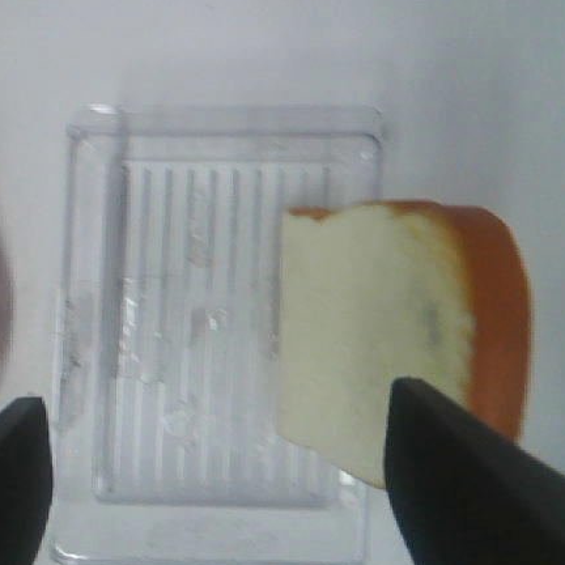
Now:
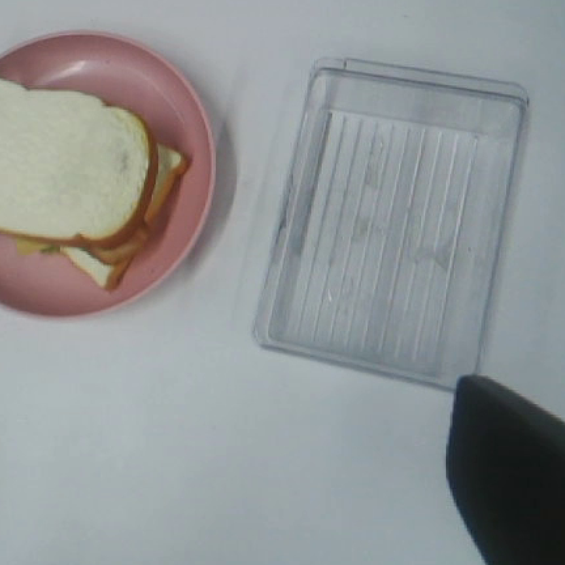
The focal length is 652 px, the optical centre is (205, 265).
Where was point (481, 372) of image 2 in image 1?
hidden
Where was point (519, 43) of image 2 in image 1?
[366, 19]
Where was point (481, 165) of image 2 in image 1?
[340, 208]
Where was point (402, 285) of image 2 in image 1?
[262, 394]
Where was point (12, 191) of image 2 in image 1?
out of view
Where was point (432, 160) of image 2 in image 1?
[273, 211]
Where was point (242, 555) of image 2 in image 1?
out of view
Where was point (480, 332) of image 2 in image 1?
hidden
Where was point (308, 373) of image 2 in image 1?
[159, 536]
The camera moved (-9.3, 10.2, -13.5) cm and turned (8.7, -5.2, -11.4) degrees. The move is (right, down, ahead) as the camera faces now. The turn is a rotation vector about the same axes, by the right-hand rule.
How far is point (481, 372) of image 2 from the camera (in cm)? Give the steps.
Same point in image 1: hidden, so can't triangulate
Depth by eye ≈ 42.0 cm
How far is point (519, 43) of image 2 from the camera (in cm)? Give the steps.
Same point in image 1: (366, 19)
Lens distortion: small
With the camera's turn undone = (366, 19) rotated by (-8.7, 5.2, 11.4) degrees = (458, 162)
Disparity in y = 162 − 43 = 119 px
Pixels from centre = 162 − 265 = -103 px
Depth = (focal length × move down − pixels from centre × move ahead) / disparity = (652 × 10.2 − (-103) × (-13.5)) / 119 = (6650.4 − 1390.5) / 119 = 5259.9 / 119 = 44.2 cm
